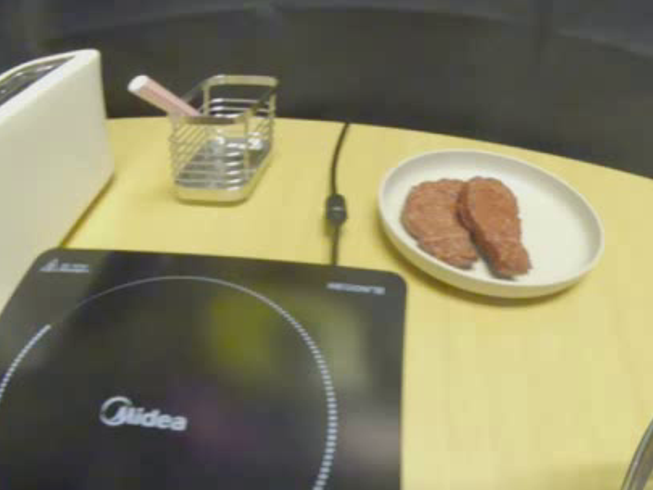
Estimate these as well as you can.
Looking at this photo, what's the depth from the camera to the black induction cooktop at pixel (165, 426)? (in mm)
The depth is 269 millimetres.
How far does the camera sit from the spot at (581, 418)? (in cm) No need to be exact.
Close to 31 centimetres.
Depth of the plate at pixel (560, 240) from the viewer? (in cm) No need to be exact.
I'd say 47 centimetres.
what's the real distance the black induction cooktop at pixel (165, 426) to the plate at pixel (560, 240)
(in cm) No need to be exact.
40 centimetres or so.
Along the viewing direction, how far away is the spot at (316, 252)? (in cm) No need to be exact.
I'd say 45 centimetres.
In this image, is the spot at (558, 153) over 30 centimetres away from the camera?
yes
